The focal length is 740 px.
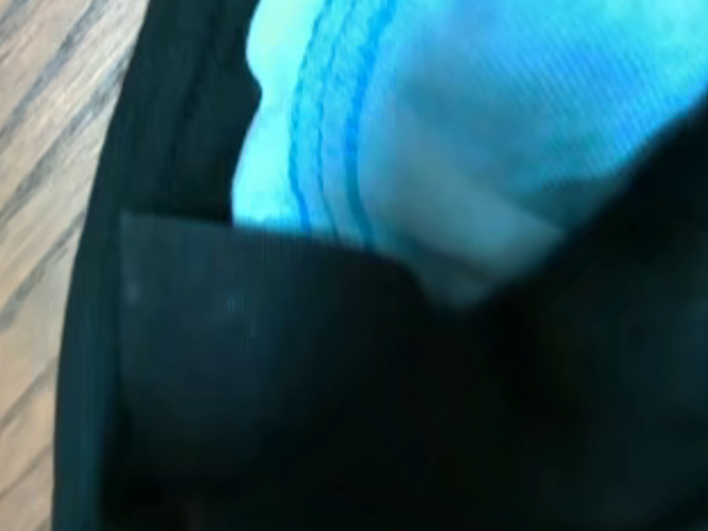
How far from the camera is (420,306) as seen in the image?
10.2 cm

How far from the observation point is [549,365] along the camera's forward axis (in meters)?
0.103

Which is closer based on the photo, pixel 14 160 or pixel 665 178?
pixel 665 178

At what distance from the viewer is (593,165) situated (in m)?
0.095

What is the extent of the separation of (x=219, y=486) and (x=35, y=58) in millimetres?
74

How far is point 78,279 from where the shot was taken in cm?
11.7

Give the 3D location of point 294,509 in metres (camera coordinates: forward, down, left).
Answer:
(0.105, 0.035, 0.009)

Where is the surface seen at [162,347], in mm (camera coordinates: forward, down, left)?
(104, 12, 28)

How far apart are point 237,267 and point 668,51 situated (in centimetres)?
5.7

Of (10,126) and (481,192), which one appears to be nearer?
(481,192)

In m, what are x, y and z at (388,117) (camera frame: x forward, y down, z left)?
(0.096, -0.019, -0.004)

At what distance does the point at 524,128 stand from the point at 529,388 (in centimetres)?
3.5

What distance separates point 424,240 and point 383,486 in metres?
0.035

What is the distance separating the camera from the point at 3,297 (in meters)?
0.123

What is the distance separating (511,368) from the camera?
104mm

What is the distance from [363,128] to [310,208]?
1.2cm

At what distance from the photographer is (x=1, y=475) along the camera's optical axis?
0.129 meters

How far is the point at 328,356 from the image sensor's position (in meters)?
0.101

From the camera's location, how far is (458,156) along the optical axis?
96 millimetres
